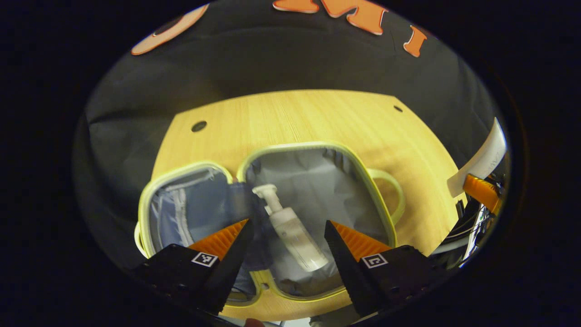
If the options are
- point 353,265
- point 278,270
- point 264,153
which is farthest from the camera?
point 264,153

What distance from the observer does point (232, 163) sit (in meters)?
0.32

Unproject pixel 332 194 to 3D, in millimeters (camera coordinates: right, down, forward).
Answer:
(79, 58, 257)

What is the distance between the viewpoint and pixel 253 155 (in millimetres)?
256

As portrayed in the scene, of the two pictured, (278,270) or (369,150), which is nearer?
(278,270)

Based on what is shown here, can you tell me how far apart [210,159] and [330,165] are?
291 mm

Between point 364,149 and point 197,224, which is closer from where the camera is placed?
point 197,224

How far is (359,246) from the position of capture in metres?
0.09

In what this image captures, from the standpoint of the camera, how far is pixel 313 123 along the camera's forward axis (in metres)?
0.38

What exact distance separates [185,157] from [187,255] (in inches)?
15.04

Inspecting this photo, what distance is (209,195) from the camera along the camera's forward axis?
0.789 feet

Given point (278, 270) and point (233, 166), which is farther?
point (233, 166)

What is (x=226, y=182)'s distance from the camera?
0.24 meters

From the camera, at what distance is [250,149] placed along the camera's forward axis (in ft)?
1.14

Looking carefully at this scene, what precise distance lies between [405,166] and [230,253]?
15.62 inches

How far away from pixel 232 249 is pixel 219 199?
0.540 ft

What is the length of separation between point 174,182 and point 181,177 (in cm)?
2.5

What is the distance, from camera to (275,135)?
373mm

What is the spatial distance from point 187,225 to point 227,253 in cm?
20.2

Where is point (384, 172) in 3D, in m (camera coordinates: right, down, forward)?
(0.218, 0.014, 0.283)

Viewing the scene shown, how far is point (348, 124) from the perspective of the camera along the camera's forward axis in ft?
1.22

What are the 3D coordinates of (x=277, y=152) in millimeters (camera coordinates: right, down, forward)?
(-22, -29, 263)

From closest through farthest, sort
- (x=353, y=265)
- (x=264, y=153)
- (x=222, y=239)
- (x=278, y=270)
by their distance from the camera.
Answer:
(x=353, y=265) → (x=222, y=239) → (x=278, y=270) → (x=264, y=153)
